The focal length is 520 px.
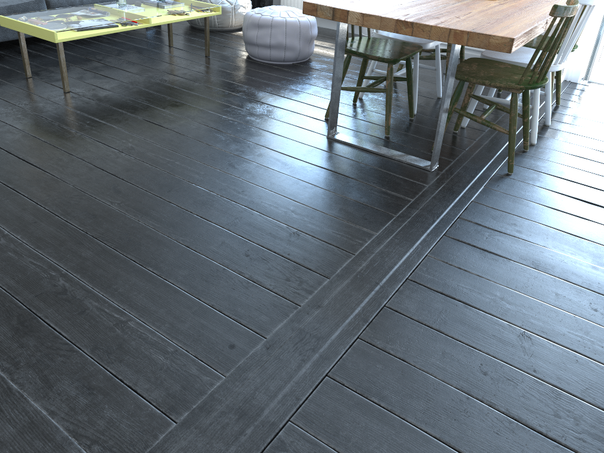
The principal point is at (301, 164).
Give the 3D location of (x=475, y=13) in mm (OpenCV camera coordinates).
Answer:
(847, -740, 2541)

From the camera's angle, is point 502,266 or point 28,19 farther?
point 28,19

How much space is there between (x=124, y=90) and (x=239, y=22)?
198 centimetres

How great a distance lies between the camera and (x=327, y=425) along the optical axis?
50.1 inches

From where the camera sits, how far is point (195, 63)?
3982 mm

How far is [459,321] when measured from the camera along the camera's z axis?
1.63 m

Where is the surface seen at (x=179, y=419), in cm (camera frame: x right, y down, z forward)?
(-30, 62, 126)

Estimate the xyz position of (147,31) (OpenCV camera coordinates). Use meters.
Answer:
(-1.44, -1.24, 4.84)

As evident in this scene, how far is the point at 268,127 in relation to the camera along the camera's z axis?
9.64 feet

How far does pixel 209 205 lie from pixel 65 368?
0.89 m

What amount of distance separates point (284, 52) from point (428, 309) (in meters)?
2.79

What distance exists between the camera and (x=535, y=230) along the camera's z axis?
6.98 feet

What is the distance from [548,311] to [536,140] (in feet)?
4.87

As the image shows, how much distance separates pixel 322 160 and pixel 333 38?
8.91 ft

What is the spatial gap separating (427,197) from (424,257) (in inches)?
17.6

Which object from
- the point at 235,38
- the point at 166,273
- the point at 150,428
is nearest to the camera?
the point at 150,428

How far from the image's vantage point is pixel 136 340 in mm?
1478

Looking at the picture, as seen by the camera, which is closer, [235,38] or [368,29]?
[368,29]

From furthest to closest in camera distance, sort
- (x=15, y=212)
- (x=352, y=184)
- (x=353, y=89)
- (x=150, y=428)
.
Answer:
(x=353, y=89)
(x=352, y=184)
(x=15, y=212)
(x=150, y=428)

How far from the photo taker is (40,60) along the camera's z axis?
3824 mm

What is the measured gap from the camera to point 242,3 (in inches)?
196

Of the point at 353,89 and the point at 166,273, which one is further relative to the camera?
the point at 353,89

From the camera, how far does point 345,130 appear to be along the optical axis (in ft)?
9.73
